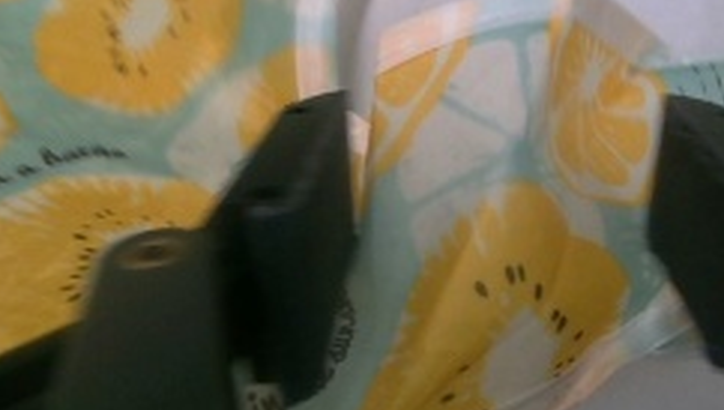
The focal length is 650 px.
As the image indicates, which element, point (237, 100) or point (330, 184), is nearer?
point (330, 184)

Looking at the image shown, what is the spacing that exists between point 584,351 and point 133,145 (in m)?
0.11

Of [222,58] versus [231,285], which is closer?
[231,285]

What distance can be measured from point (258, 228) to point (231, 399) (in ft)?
0.08

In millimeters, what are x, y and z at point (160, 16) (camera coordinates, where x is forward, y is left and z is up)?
(159, 46, 44)

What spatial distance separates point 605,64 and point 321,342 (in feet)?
0.36

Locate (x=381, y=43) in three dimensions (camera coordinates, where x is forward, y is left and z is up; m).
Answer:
(0.160, -0.005, 0.040)

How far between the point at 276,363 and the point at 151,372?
0.089ft

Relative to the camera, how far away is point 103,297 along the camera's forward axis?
0.08 meters

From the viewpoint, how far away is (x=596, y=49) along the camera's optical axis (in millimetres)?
158

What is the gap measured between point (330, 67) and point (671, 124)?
80 mm

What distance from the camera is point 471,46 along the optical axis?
0.497ft

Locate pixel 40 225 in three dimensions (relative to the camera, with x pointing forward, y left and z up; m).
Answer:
(0.148, 0.066, -0.004)

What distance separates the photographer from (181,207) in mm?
147

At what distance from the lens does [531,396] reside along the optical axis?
0.14m

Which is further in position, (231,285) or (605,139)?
(605,139)

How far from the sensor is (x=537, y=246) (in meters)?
0.14

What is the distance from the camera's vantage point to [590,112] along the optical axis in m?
0.15

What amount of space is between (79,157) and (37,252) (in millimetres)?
23

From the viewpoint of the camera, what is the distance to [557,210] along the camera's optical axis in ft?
0.47

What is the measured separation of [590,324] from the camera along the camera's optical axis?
13.9 centimetres
